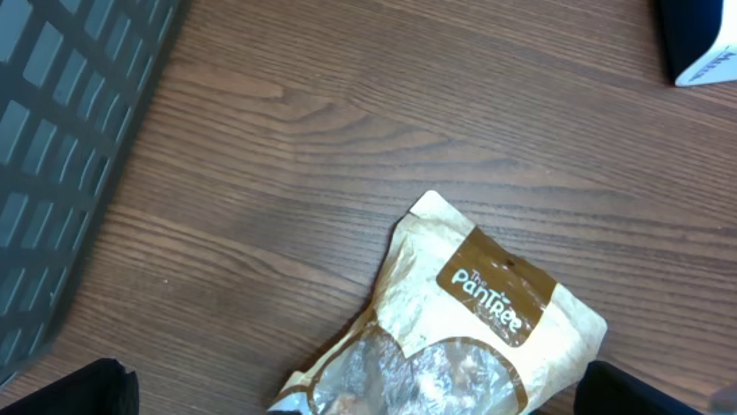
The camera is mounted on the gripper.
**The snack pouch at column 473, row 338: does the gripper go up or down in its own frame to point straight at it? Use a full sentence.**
To aim directly at the snack pouch at column 473, row 338, the end effector must shift, in its own frame, down.

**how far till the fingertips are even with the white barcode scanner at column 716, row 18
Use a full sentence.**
Moving straight along its axis, the tool tip reaches the level of the white barcode scanner at column 716, row 18 after 25.8 cm.

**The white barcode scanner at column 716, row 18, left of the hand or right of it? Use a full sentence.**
From the hand's current position, the white barcode scanner at column 716, row 18 is to the right.

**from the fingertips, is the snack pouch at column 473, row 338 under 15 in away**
Yep

